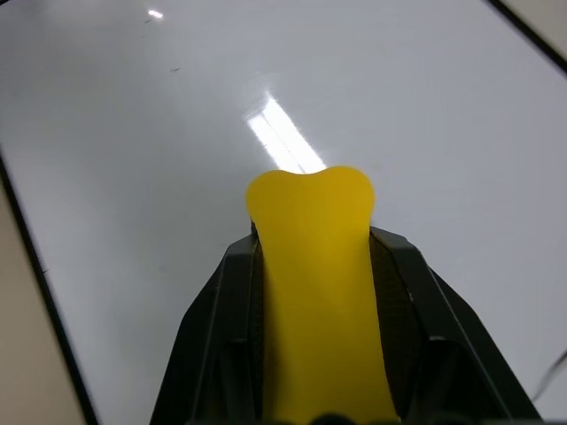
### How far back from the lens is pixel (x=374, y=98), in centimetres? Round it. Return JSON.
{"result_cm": 13}

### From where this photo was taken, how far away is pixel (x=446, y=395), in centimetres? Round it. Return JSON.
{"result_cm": 6}

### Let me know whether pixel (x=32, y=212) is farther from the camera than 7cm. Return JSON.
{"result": true}

